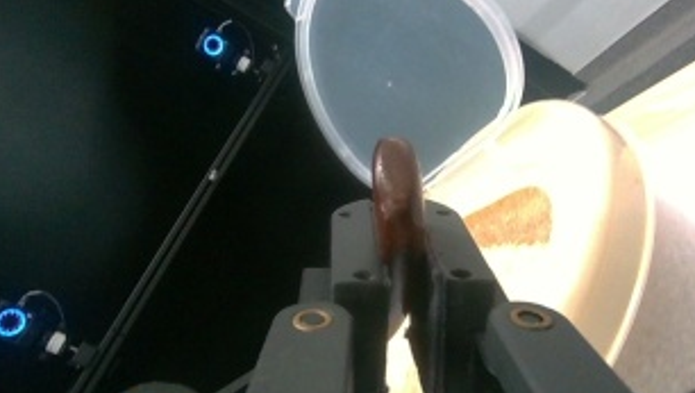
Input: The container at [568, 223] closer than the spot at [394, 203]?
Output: No.
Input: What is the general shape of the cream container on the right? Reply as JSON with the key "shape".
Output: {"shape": "oval"}
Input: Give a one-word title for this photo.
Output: Gripper
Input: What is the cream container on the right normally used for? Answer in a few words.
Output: Holding things
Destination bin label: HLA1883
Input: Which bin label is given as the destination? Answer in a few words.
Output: HLA1883
